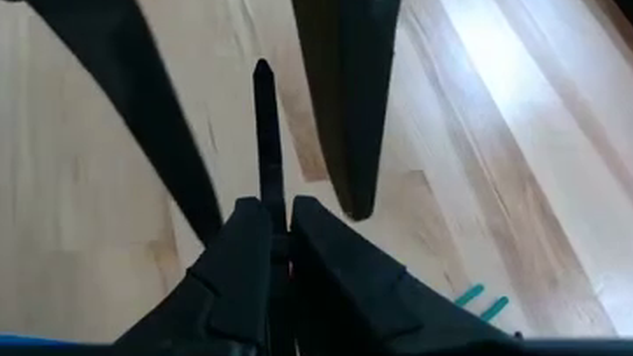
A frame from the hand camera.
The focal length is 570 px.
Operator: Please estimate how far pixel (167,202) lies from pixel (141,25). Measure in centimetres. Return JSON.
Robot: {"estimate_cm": 9.6}
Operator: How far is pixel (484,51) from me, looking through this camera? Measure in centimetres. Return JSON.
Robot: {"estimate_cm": 25.3}
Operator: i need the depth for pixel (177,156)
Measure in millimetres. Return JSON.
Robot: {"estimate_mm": 97}
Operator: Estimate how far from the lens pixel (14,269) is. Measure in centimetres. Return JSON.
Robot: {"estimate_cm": 14.8}
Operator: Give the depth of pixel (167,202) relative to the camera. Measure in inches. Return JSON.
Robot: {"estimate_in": 6.8}
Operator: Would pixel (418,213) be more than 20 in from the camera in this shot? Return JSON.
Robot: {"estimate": false}
